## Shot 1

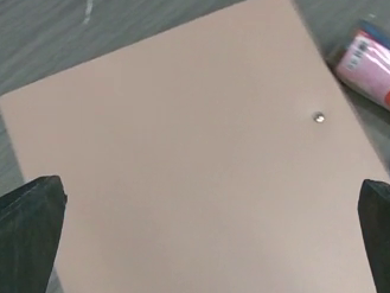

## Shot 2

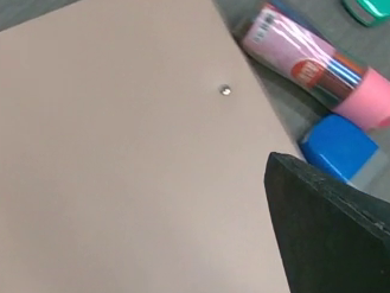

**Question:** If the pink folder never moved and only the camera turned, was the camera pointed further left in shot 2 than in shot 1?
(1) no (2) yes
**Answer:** 1

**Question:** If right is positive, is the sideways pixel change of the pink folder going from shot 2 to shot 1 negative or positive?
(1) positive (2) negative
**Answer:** 1

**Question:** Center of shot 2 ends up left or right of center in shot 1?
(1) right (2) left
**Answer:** 1

